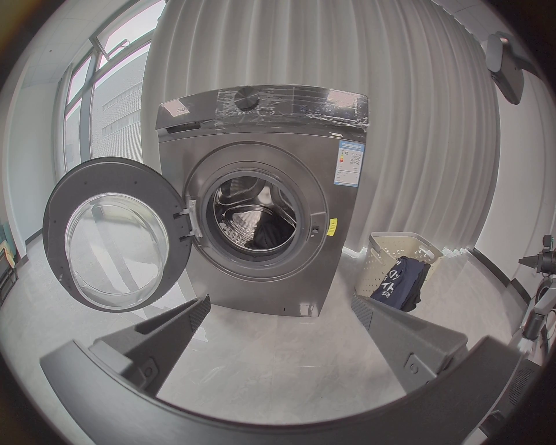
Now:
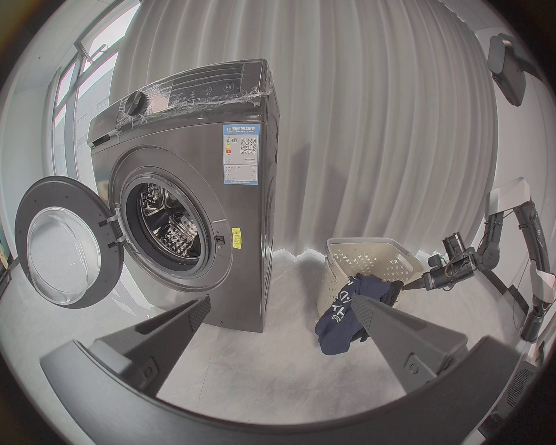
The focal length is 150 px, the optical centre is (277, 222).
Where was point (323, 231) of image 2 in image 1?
[355, 227]
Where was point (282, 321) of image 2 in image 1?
[330, 306]
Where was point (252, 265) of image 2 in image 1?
[336, 250]
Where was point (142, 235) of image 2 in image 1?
[213, 229]
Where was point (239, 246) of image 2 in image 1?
[332, 234]
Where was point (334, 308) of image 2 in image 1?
[384, 285]
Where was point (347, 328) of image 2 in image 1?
[396, 302]
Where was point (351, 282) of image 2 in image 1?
[399, 262]
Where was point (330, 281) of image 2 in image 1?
[376, 266]
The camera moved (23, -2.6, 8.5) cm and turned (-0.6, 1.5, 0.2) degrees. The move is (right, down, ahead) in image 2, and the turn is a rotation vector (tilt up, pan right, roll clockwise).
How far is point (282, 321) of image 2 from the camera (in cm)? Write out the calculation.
Match in image 1: (330, 306)
Lens distortion: too large to triangulate
Depth by eye ≈ 59.8 cm
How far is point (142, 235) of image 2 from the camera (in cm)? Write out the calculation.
Match in image 1: (213, 229)
Lens distortion: too large to triangulate
Depth by eye ≈ 41.0 cm
